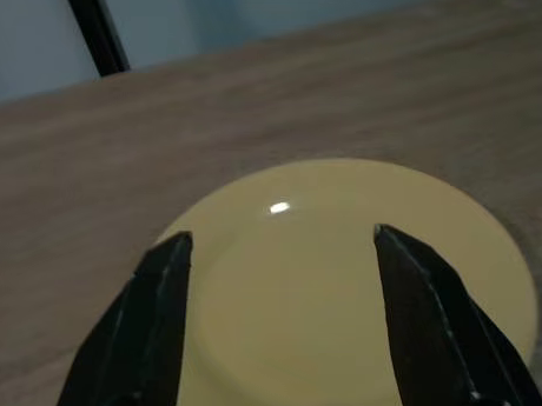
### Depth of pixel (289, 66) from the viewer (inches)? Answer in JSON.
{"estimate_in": 21.0}

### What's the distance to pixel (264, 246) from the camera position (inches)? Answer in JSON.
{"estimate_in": 11.9}

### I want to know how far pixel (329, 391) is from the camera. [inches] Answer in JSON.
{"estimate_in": 8.6}

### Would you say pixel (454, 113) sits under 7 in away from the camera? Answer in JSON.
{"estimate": false}

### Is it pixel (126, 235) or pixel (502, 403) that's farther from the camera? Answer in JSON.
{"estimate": "pixel (126, 235)"}

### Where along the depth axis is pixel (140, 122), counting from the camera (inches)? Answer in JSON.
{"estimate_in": 19.2}

